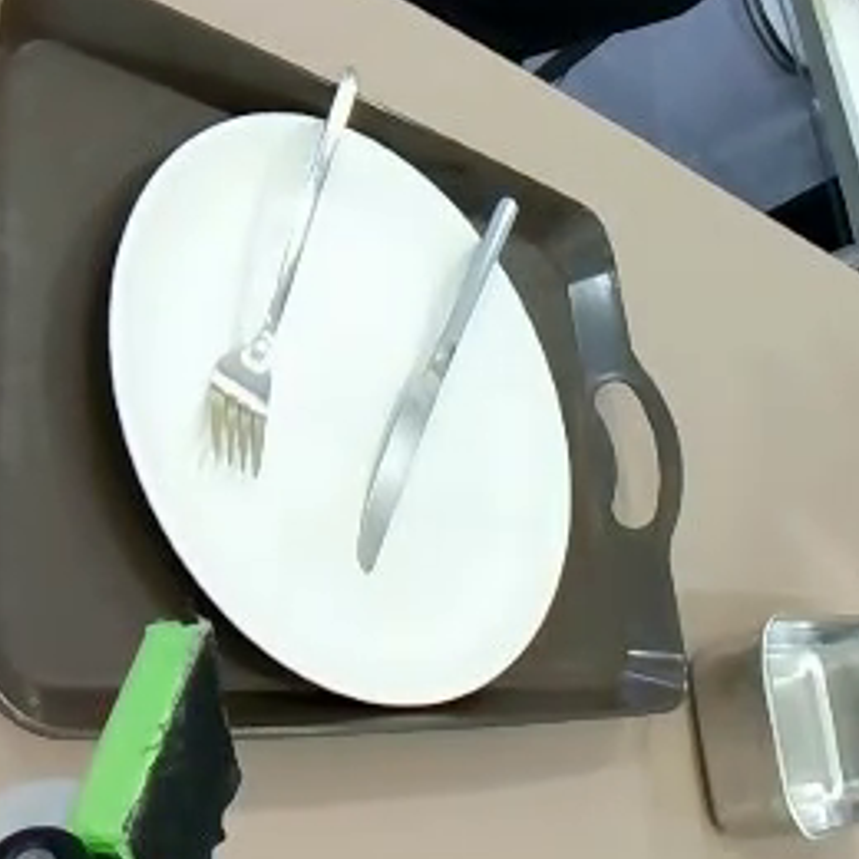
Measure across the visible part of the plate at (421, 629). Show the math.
Actual span ≈ 25.0 cm
Edge pixels: (214, 130), (464, 692)
Span in the image = √((464 − 214)² + (692 − 130)²) = 615 px
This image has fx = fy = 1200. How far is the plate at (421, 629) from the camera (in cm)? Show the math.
Depth = focal length × actual span ÷ span in the image = 1200 × 25.0 ÷ 615 = 48.8 cm
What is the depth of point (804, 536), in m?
0.826
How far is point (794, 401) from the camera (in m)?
0.886
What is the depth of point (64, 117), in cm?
43.7
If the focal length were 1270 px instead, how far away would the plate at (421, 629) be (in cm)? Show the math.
Depth = focal length × actual span ÷ span in the image = 1270 × 25.0 ÷ 615 = 51.6 cm
